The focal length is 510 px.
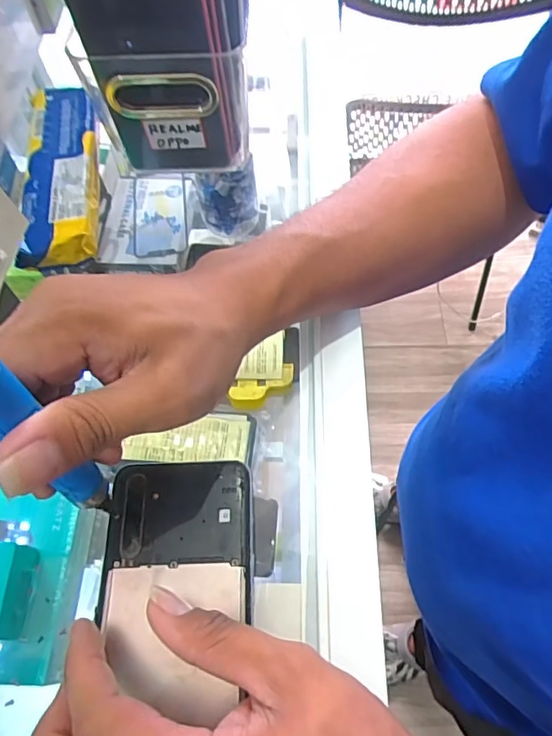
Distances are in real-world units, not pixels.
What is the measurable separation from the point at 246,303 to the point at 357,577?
0.165 metres

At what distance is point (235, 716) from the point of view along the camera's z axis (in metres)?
0.188

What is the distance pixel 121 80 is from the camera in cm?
30.5

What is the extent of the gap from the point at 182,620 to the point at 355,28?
52.11 inches

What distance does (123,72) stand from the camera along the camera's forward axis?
0.301 metres

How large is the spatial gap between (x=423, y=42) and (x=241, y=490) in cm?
137.3

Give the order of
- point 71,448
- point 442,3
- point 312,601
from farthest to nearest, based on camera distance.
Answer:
point 442,3 > point 312,601 > point 71,448

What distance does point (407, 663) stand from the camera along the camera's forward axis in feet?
3.591

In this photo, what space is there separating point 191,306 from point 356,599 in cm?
18.2

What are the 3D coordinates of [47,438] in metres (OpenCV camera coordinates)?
(-0.077, 0.024, 0.173)

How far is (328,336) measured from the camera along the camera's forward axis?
312mm

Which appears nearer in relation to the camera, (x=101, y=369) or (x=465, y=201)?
(x=101, y=369)

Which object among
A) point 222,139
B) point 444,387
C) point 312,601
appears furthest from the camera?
point 444,387

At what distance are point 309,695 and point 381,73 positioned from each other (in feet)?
5.128

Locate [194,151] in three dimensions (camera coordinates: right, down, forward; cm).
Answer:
(-5.6, -15.0, 35.7)

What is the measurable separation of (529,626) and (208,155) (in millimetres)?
333

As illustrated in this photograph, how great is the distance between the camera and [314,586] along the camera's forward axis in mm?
257

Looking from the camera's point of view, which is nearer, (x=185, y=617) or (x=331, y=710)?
(x=331, y=710)

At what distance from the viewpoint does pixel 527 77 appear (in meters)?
0.279

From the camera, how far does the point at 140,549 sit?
0.831 ft

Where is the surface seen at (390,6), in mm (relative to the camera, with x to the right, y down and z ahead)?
(262, -825, 1176)

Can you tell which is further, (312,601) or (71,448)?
(312,601)

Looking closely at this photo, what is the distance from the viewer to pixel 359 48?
127.7 cm
